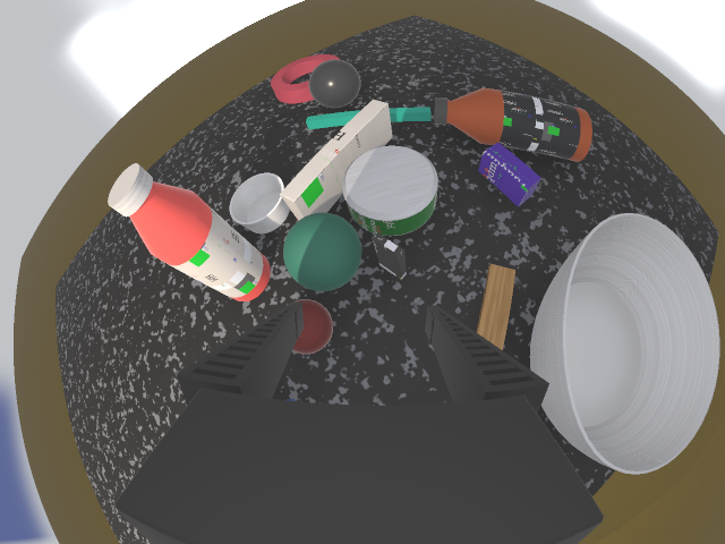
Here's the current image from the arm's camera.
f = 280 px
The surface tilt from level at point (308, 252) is 25 degrees.
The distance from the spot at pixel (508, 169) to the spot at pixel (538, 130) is 61mm.
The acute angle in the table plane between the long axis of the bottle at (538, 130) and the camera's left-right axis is 10 degrees.
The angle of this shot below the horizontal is 67 degrees.
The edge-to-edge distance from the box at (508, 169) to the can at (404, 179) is 54mm.
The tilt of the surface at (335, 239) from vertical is 54 degrees.
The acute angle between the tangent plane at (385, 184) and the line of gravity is 90 degrees.
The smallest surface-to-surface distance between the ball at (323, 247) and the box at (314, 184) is 13mm.
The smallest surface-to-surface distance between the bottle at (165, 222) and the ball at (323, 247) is 31mm.
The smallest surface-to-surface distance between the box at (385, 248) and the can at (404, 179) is 21mm.
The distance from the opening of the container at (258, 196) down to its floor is 26mm.
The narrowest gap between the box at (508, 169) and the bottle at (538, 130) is 7mm.
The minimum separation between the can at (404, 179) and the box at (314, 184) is 4mm.
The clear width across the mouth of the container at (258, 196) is 58mm.
